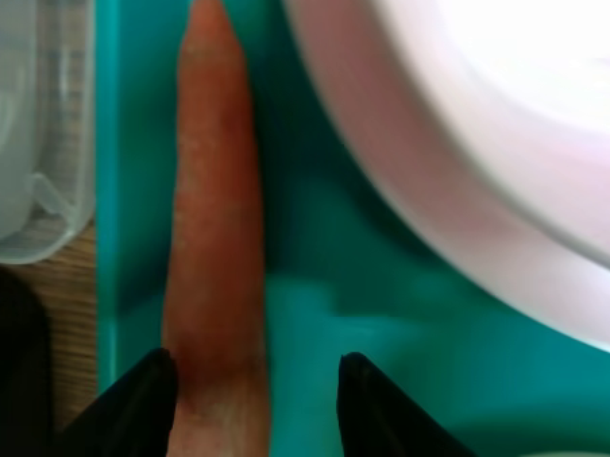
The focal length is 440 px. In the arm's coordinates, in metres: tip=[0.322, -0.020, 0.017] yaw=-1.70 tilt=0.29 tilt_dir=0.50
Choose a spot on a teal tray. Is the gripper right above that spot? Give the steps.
Teal tray: pixel (525, 391)
Spot straight below the gripper: (255, 367)
Gap right in the image ≈ 0.065 m
Gap up in the image ≈ -0.011 m
Image right, in the arm's axes = (cos(yaw), sin(yaw)) = (cos(-1.70), sin(-1.70)) = (-0.129, -0.992)
Image up, in the arm's axes = (-sin(yaw), cos(yaw)) = (0.992, -0.129)
Move = gap right × image right + gap up × image up = 0.065 × (-0.129, -0.992) + (-0.011) × (0.992, -0.129) = (-0.019, -0.063) m
Goal = tip + move = (0.322, -0.020) + (-0.019, -0.063) = (0.303, -0.083) m
Length of the move = √((-0.019)² + (-0.063)²) = 0.066 m
Lined up (within 0.02 m)? 0.066 ≥ 0.02, so no
